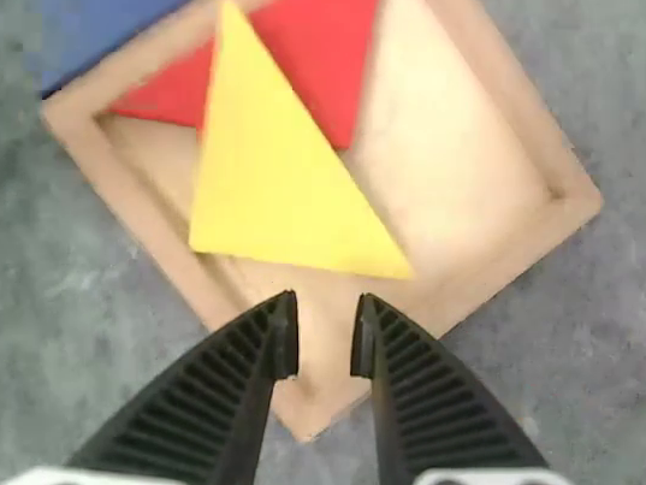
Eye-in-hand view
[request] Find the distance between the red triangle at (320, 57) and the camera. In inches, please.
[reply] About 6.4 in.
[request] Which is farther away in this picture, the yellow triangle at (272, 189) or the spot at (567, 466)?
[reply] The spot at (567, 466).
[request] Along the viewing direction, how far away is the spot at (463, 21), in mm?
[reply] About 166 mm.
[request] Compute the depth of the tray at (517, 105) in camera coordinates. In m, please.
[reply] About 0.170 m.
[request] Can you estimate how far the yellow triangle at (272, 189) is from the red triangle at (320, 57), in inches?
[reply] About 1.7 in.
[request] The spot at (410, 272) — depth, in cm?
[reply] About 17.5 cm.
